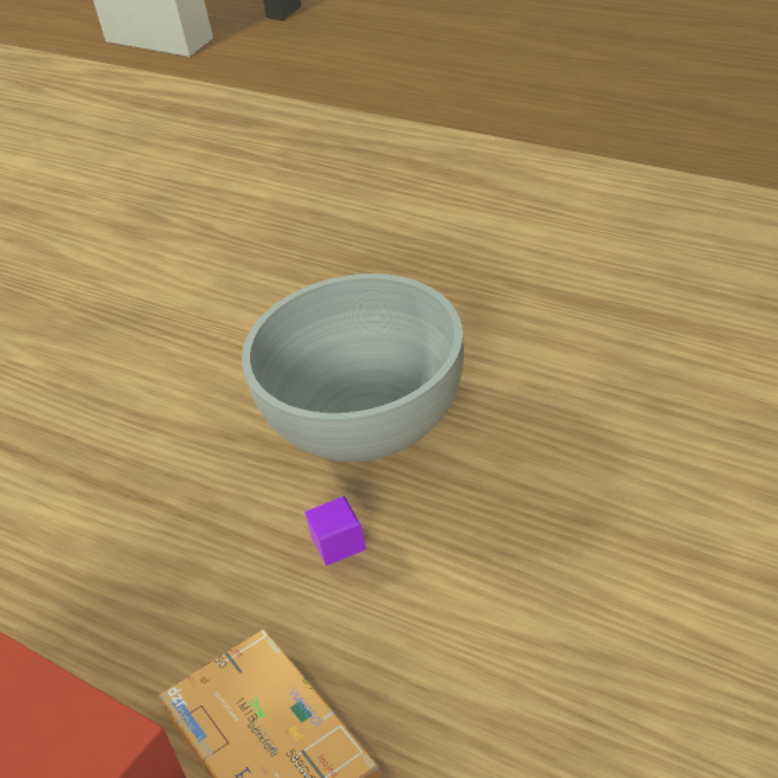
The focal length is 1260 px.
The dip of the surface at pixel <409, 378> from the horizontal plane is 43°.
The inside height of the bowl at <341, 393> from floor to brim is 5.0 centimeters.
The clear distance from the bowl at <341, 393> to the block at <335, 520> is 1.7 centimeters.
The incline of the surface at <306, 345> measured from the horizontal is 66°.
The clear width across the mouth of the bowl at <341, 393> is 9.1 centimeters.
